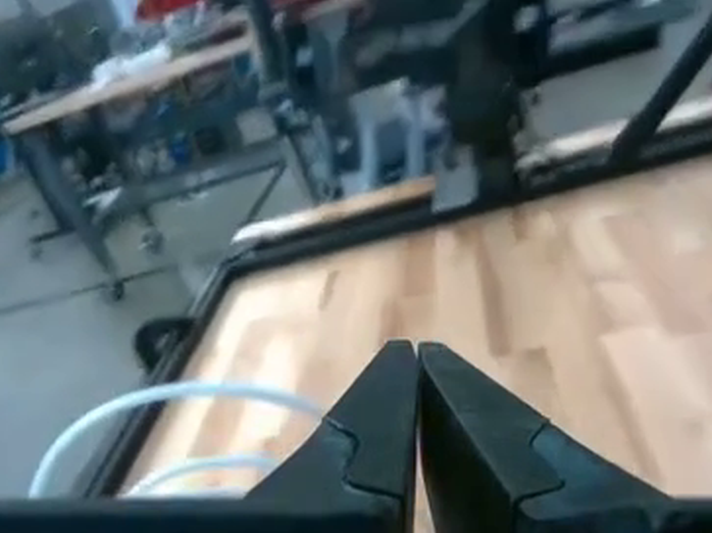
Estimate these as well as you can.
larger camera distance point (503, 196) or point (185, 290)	Point (185, 290)
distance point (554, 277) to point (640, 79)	63 centimeters
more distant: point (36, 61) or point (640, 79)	Point (36, 61)
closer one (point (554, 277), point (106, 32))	Point (554, 277)
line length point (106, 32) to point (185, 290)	184 centimeters
